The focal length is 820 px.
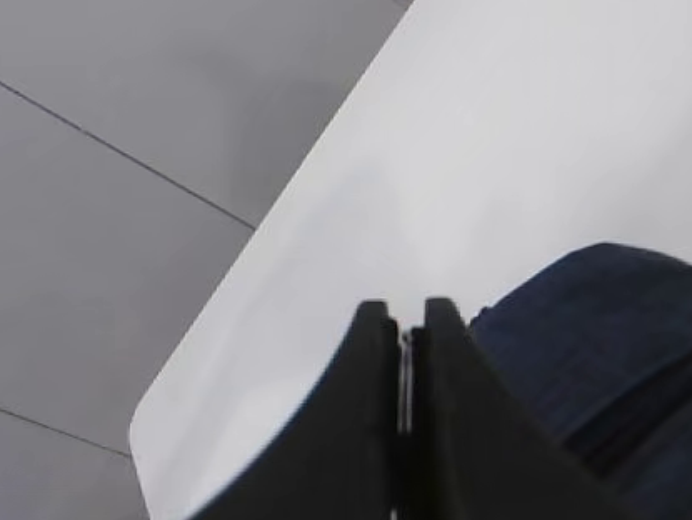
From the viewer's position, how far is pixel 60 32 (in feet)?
3.649

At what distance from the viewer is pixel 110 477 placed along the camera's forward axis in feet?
4.975

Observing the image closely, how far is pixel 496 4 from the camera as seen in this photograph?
688 millimetres

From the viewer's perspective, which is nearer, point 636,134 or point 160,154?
point 636,134

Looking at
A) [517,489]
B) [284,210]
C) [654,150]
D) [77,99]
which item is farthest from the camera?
[77,99]

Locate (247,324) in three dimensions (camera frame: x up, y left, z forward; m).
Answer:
(-0.058, 0.089, 0.764)

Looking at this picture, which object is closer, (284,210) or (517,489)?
(517,489)

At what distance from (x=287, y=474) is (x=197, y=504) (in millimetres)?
632

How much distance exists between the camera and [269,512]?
0.234 feet

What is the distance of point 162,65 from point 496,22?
63.4 cm

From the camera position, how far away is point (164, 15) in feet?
3.701

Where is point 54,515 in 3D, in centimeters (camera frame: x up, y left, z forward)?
(-43.4, 49.6, 150.9)

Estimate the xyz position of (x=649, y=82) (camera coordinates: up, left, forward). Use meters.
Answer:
(0.109, -0.187, 0.485)

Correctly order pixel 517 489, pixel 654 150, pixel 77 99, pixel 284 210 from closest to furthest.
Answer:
pixel 517 489
pixel 654 150
pixel 284 210
pixel 77 99

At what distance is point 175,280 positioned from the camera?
1.370m

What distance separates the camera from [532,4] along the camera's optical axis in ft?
2.099

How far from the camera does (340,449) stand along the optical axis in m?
0.082

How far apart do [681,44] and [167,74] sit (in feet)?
2.784

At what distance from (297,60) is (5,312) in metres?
0.586

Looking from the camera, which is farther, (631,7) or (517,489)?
(631,7)

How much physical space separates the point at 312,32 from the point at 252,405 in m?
0.683

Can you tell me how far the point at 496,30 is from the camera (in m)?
0.665

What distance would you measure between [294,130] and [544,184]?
79.9cm
